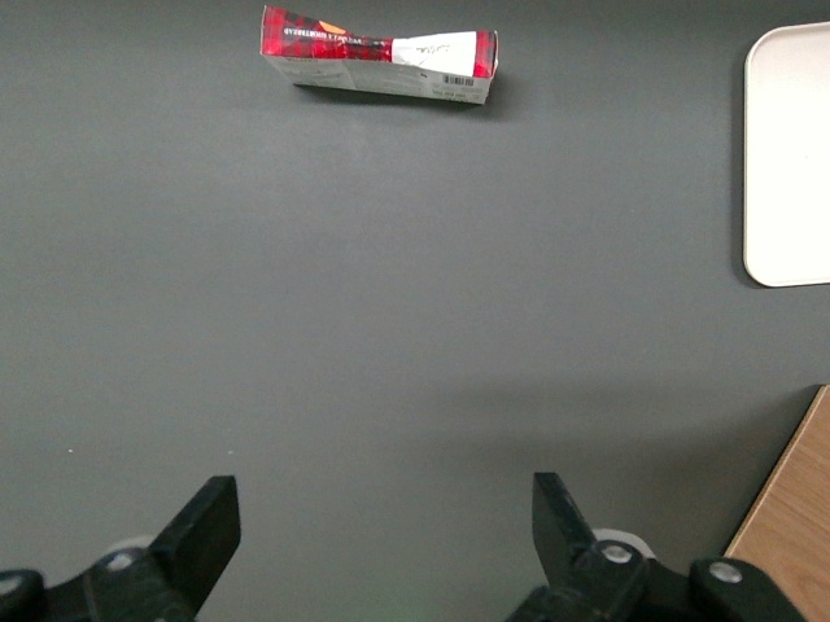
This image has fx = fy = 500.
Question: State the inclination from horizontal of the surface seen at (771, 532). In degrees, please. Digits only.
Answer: 56

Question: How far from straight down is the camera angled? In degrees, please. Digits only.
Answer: 8

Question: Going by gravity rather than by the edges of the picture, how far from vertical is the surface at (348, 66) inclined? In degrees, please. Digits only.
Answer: 0

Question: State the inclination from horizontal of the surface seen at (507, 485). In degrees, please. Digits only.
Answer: 0

